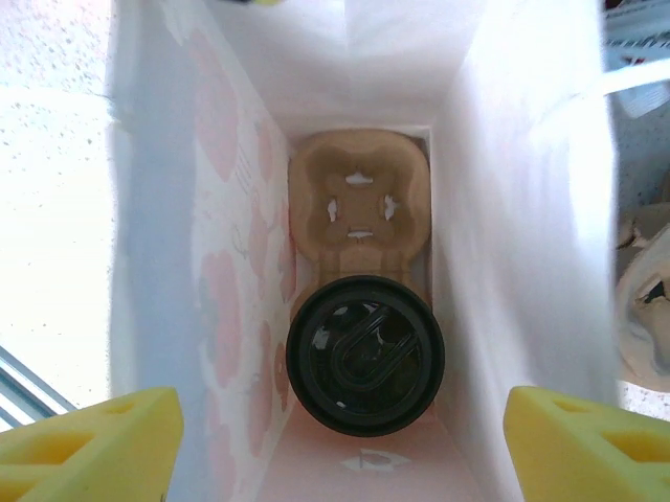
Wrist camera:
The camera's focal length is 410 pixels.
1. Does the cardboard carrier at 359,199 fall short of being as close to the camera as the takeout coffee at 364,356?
yes
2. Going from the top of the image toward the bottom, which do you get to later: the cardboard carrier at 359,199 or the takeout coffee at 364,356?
the takeout coffee
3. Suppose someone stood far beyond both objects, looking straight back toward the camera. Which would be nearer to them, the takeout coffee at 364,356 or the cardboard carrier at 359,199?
the cardboard carrier
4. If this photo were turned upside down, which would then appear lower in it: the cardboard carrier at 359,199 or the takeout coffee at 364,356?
the cardboard carrier
